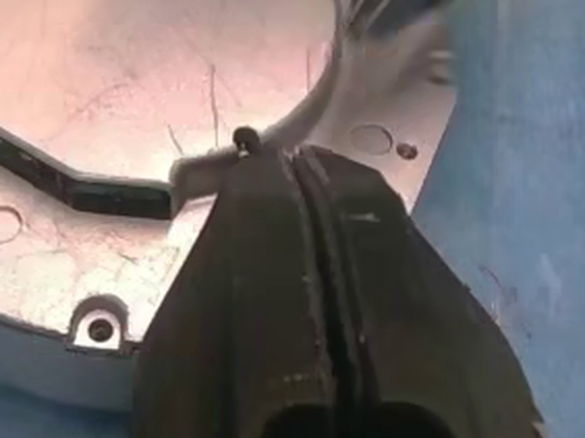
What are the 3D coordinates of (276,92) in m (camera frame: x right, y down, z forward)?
(-0.002, -0.017, 0.108)

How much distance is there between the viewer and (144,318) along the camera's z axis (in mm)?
95

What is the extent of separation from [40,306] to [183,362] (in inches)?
1.42

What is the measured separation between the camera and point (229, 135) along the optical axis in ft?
0.339

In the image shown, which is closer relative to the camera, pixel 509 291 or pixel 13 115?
pixel 13 115

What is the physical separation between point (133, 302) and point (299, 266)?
3.1 cm

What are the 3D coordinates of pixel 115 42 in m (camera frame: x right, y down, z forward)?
(-0.024, -0.024, 0.108)

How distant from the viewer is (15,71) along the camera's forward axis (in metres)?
0.103

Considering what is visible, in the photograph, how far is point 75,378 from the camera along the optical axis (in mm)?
105

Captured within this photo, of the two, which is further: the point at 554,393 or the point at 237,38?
the point at 554,393

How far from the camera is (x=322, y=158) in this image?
0.096 meters

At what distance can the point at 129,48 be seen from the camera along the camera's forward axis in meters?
0.108

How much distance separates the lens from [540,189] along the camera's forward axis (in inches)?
6.01

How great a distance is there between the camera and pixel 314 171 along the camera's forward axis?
93 mm

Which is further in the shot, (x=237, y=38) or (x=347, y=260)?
(x=237, y=38)

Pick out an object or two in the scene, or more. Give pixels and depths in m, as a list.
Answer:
- raised round lid (140, 21): 0.110 m

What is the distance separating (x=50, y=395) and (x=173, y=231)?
3.3 cm

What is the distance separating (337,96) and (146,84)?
27 millimetres
